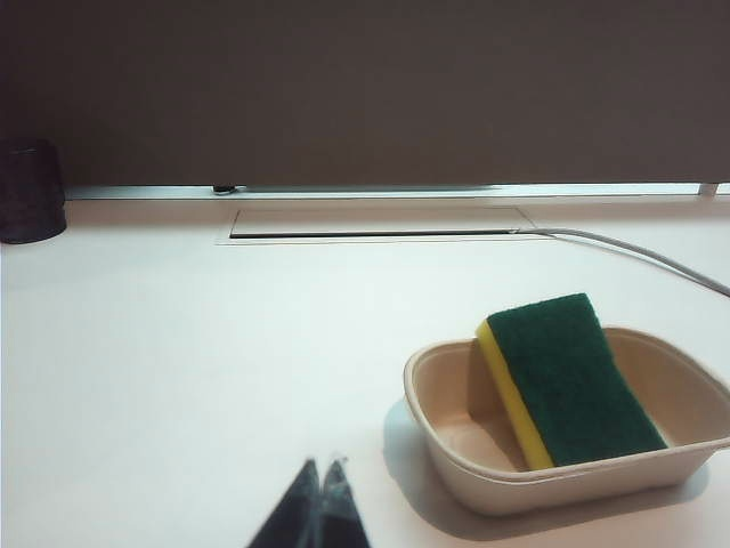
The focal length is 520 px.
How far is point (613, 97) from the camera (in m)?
0.657
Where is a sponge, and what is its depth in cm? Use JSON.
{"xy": [574, 411], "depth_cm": 28.5}
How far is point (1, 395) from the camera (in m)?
0.347
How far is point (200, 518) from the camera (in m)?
0.269
